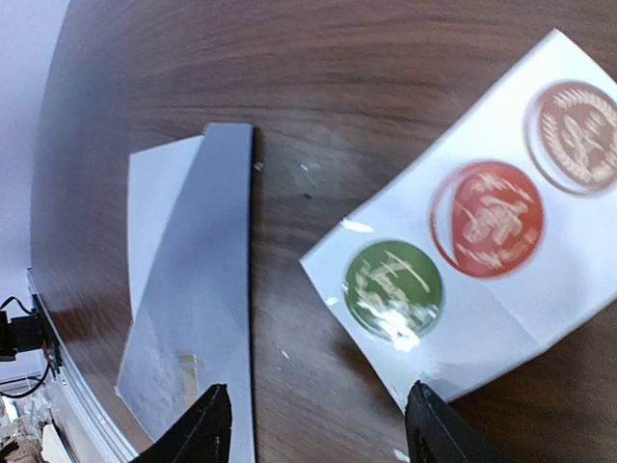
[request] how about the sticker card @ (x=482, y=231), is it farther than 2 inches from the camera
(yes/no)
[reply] yes
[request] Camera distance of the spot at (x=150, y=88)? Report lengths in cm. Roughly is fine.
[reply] It's about 18 centimetres away.
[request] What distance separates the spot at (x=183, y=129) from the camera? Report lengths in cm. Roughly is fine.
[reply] Around 16 centimetres.
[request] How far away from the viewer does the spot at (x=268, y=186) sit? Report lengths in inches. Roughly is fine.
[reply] It's about 5 inches away.
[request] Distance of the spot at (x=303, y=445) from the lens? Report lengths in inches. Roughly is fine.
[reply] I'd say 5 inches.
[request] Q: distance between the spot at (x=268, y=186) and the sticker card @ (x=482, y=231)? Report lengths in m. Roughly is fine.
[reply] 0.08 metres or so.
